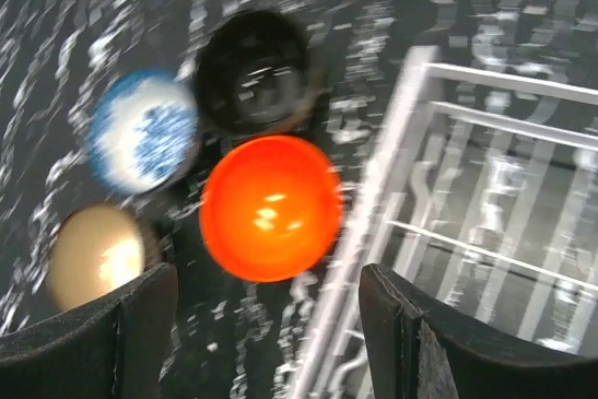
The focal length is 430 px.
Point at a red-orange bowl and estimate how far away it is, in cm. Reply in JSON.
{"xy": [270, 213], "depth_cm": 35.8}
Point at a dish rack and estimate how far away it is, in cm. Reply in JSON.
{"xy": [442, 152], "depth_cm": 34.3}
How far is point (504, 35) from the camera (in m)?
0.337
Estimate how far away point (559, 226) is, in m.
0.309
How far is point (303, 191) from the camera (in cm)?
34.6
